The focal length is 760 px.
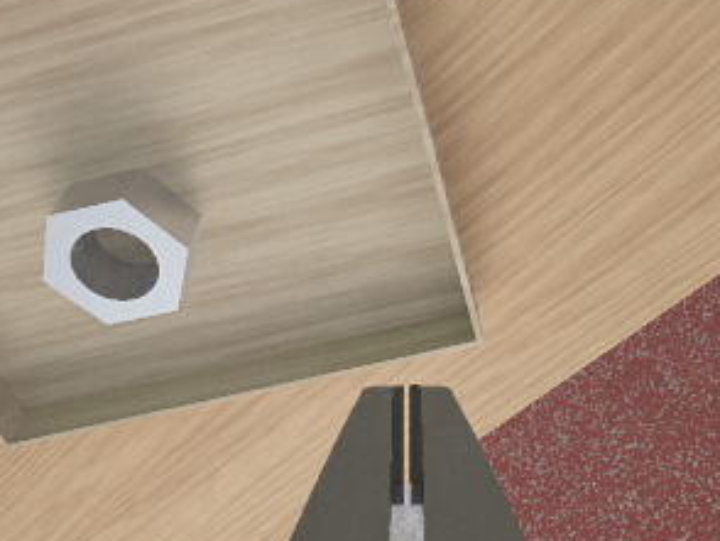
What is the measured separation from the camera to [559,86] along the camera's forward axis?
0.213 m

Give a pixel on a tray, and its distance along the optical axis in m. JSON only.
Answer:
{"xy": [175, 94], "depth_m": 0.214}

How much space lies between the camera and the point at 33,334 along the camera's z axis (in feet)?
0.860

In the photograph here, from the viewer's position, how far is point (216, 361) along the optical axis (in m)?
0.267

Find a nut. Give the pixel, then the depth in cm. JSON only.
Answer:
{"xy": [104, 270], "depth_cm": 23.6}

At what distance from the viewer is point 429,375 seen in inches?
10.75

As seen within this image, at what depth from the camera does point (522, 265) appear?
0.246m

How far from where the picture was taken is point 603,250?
24.3cm

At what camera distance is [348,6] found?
0.200m

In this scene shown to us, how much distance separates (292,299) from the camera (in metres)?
0.252
